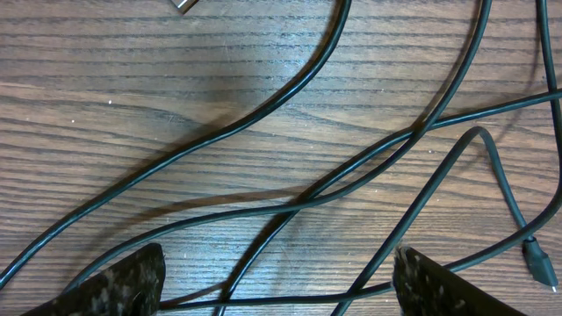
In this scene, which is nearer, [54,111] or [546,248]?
[54,111]

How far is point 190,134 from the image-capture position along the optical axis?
5.60 inches

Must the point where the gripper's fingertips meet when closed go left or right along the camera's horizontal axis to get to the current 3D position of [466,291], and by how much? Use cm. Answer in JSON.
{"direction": "right", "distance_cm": 4.2}

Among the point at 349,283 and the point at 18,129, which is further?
the point at 349,283

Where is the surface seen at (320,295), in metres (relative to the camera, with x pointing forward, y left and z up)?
(0.174, -0.024, -0.083)

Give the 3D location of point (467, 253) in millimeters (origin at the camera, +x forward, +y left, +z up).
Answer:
(182, -120, -61)

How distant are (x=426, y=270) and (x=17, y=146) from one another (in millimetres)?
176

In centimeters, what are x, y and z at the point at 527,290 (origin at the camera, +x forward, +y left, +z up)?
(19.6, -17.1, -9.2)

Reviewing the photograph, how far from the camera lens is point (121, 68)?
13.1 centimetres

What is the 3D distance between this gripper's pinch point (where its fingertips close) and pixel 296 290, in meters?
0.089

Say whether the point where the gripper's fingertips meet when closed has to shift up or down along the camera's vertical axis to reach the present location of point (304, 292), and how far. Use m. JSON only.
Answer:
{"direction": "down", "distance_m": 0.047}

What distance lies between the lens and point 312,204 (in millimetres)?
154

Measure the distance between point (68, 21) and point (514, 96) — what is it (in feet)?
0.762

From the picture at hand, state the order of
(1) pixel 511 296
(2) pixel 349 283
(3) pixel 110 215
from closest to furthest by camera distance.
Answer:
(3) pixel 110 215 < (2) pixel 349 283 < (1) pixel 511 296

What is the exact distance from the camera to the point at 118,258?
5.91 inches

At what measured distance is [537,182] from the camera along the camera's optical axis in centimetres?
17.7

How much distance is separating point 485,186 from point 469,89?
0.061 metres

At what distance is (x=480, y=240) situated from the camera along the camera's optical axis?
0.181m

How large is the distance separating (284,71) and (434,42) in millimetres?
81

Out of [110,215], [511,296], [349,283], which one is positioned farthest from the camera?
[511,296]

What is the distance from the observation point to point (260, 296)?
16.8 centimetres

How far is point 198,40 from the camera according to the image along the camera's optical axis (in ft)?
0.438

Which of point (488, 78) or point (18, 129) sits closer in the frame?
point (18, 129)

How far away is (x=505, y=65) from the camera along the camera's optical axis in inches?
6.18

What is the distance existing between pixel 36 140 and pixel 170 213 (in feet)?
0.231

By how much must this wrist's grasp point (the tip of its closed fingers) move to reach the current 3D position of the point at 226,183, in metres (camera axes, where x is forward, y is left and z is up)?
(0.055, 0.028, 0.021)

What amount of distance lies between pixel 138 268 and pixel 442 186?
163 mm
